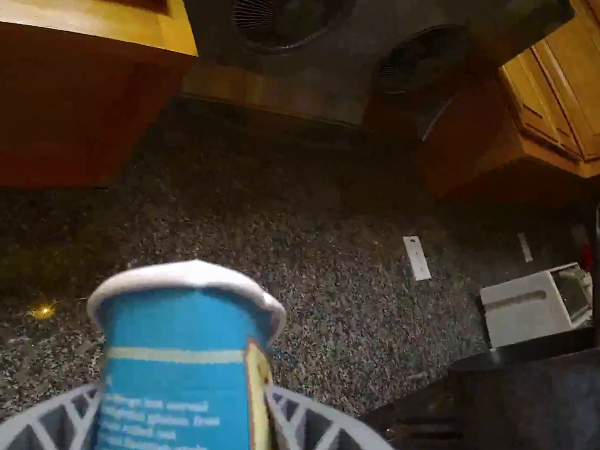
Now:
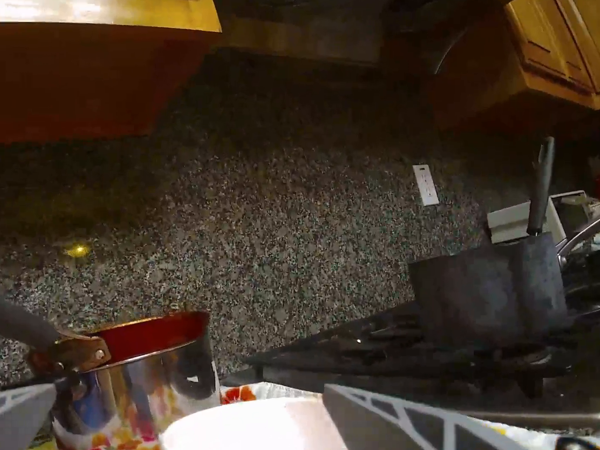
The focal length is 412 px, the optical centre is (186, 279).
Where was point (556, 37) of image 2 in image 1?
[545, 102]
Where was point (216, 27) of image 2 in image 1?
[192, 51]
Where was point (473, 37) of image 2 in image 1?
[465, 101]
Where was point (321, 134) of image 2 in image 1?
[305, 198]
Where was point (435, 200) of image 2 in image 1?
[427, 275]
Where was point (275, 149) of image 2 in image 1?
[255, 213]
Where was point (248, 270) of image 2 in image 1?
hidden
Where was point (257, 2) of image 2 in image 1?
[239, 47]
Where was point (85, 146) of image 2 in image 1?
[26, 197]
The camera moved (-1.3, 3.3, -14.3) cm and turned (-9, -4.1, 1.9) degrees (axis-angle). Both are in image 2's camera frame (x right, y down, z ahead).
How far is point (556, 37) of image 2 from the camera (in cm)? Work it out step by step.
Match in image 1: (545, 102)
Lens distortion: too large to triangulate
Depth by eye ≈ 104.7 cm
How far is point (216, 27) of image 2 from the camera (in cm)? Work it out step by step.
Match in image 1: (192, 51)
Lens distortion: too large to triangulate
Depth by eye ≈ 48.9 cm
